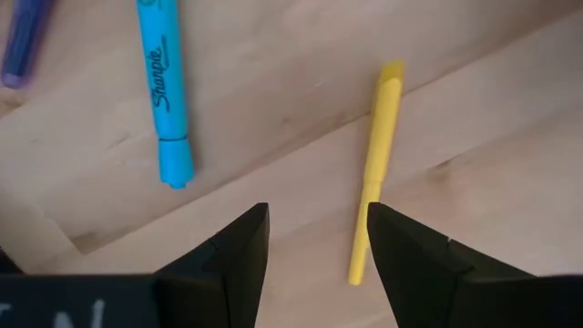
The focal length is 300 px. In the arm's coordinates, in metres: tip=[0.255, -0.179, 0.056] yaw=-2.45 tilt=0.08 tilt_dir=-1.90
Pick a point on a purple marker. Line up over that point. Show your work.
Purple marker: pixel (27, 30)
Going straight down, the gripper lands at: (303, 166)
Gap right in the picture ≈ -0.135 m
Gap up in the picture ≈ 0.073 m
Picture right, in the arm's axes = (cos(yaw), sin(yaw)) = (cos(-2.45), sin(-2.45)) = (-0.770, -0.638)
Picture up, in the arm's axes = (-sin(yaw), cos(yaw)) = (0.638, -0.770)
Move = gap right × picture right + gap up × picture up = -0.135 × (-0.770, -0.638) + 0.073 × (0.638, -0.770) = (0.151, 0.030) m
New position = tip + move = (0.255, -0.179) + (0.151, 0.030) = (0.406, -0.149) m
Distance to move = √(0.151² + 0.030²) = 0.154 m
Lined up before the move (within 0.02 m)? 0.154 ≥ 0.02, so no
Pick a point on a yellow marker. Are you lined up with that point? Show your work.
Yellow marker: pixel (389, 87)
Going straight down, the gripper lands at: (303, 166)
Gap right in the picture ≈ 0.041 m
Gap up in the picture ≈ 0.044 m
Picture right, in the arm's axes = (cos(yaw), sin(yaw)) = (cos(-2.45), sin(-2.45)) = (-0.770, -0.638)
Picture up, in the arm's axes = (-sin(yaw), cos(yaw)) = (0.638, -0.770)
Move = gap right × picture right + gap up × picture up = 0.041 × (-0.770, -0.638) + 0.044 × (0.638, -0.770) = (-0.003, -0.060) m
New position = tip + move = (0.255, -0.179) + (-0.003, -0.060) = (0.252, -0.239) m
Distance to move = √((-0.003)² + (-0.060)²) = 0.060 m
Lined up (within 0.02 m)? 0.060 ≥ 0.02, so no
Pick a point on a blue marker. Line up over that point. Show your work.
Blue marker: pixel (173, 115)
Going straight down, the gripper lands at: (303, 166)
Gap right in the picture ≈ -0.067 m
Gap up in the picture ≈ 0.032 m
Picture right, in the arm's axes = (cos(yaw), sin(yaw)) = (cos(-2.45), sin(-2.45)) = (-0.770, -0.638)
Picture up, in the arm's axes = (-sin(yaw), cos(yaw)) = (0.638, -0.770)
Move = gap right × picture right + gap up × picture up = -0.067 × (-0.770, -0.638) + 0.032 × (0.638, -0.770) = (0.072, 0.018) m
New position = tip + move = (0.255, -0.179) + (0.072, 0.018) = (0.327, -0.161) m
Distance to move = √(0.072² + 0.018²) = 0.074 m
Lined up before the move (within 0.02 m)? 0.074 ≥ 0.02, so no
